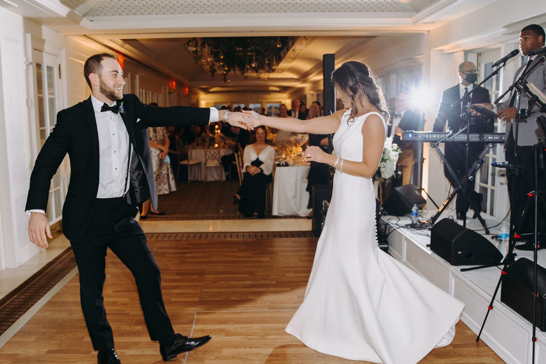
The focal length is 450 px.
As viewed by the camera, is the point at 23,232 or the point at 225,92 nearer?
the point at 23,232

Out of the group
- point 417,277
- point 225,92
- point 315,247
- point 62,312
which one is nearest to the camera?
point 417,277

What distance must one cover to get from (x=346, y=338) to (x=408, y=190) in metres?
2.59

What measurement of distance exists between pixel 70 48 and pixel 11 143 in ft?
7.78

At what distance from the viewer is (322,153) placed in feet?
8.79

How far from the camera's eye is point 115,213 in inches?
100

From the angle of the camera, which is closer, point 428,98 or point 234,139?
point 428,98

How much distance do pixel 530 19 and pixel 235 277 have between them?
3.65 m

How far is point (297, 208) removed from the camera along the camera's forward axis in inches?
274

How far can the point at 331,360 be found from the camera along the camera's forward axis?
9.32 feet

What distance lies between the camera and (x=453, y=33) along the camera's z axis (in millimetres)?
5522

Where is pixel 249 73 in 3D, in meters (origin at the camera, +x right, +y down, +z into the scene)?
(-0.97, -4.39, 17.83)

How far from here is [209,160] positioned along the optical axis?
10.5 m

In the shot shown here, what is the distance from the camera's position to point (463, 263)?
3544mm

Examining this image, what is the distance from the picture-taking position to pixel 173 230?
20.0ft

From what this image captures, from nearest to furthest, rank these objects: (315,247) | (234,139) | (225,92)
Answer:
(315,247)
(234,139)
(225,92)

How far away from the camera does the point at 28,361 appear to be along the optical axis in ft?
9.30

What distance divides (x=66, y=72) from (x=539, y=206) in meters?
5.95

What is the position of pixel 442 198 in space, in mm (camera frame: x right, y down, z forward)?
(2334, 223, 6277)

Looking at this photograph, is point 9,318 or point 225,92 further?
point 225,92

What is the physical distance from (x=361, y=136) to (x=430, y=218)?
2823 mm

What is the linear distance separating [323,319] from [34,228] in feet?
5.91

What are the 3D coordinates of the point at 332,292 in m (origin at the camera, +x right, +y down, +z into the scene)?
(0.37, 0.69, 2.85)
